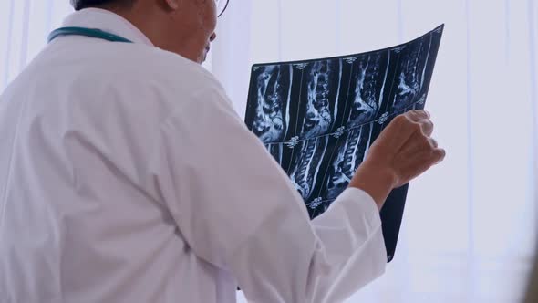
is the x-ray film seen at column 338, row 117 over 3 feet wide
no
Report the depth value at the x-ray film seen at column 338, row 117. Report lengths in feet. No need to be exact. Answer in a sentence.
The distance between the lens and the x-ray film seen at column 338, row 117 is 6 feet.
Quick one: depth of the stethoscope? Report lengths in feet. No need to be exact. Answer in a sentence.
The stethoscope is at a depth of 5 feet.
